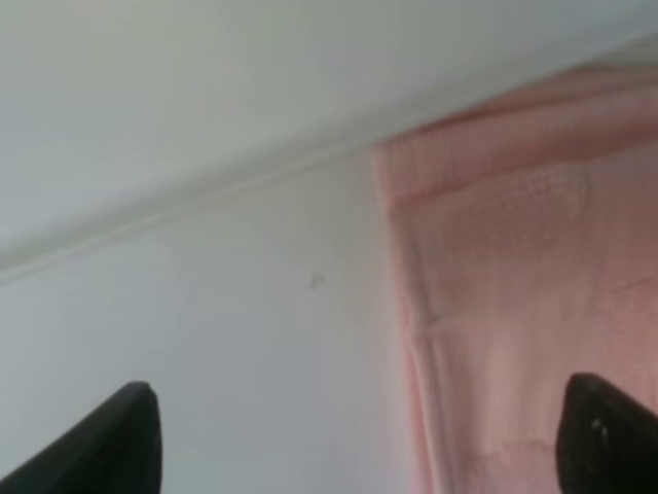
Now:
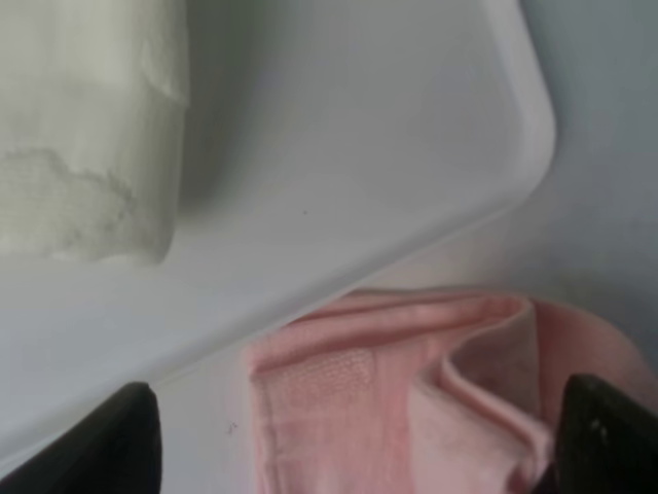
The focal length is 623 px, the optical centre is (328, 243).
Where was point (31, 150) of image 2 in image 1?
out of view
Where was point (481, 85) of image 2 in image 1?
out of view
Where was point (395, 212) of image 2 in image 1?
out of view
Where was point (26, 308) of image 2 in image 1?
[26, 75]
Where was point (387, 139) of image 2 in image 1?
out of view
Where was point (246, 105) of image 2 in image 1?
out of view
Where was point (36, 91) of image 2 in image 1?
out of view
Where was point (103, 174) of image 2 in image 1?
out of view
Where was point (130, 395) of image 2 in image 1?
on the gripper
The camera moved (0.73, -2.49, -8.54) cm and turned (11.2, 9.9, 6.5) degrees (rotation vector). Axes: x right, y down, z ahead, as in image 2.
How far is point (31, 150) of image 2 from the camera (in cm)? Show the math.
Same point in image 1: out of view, so can't triangulate
Depth ≈ 18.0 cm
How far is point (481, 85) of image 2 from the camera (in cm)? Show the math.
Same point in image 1: out of view, so can't triangulate
Depth ≈ 27.2 cm
